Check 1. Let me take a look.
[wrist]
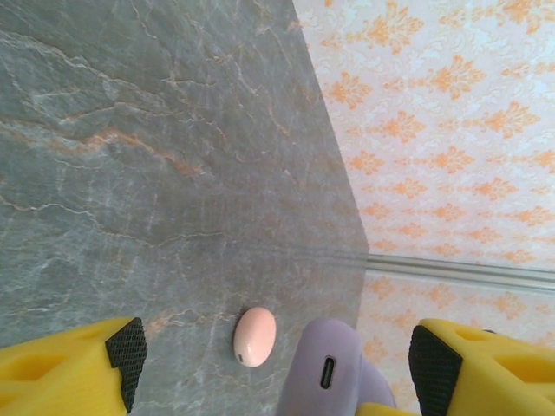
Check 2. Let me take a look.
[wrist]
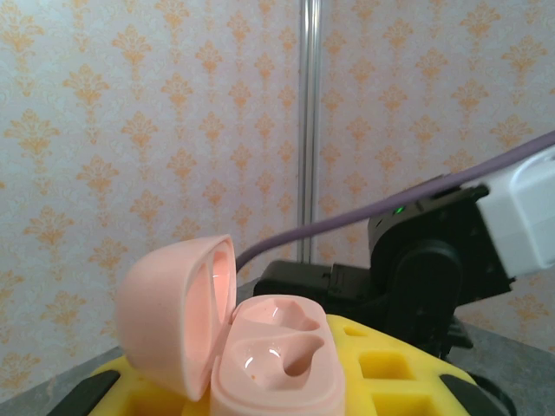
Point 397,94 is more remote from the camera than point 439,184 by 501 millimeters.
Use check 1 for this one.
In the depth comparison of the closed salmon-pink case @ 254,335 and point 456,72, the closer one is the closed salmon-pink case @ 254,335.
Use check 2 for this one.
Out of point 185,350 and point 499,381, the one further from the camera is point 499,381.
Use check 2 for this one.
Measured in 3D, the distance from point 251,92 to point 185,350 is 683 millimeters.
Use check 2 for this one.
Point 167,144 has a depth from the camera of 571 millimeters.
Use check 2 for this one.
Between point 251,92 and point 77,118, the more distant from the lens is point 251,92.
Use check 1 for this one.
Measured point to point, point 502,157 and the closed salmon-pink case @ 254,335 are 416 millimeters apart.
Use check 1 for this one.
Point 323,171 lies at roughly 474 millimeters from the camera.
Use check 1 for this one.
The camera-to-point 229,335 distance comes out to 280 millimeters.
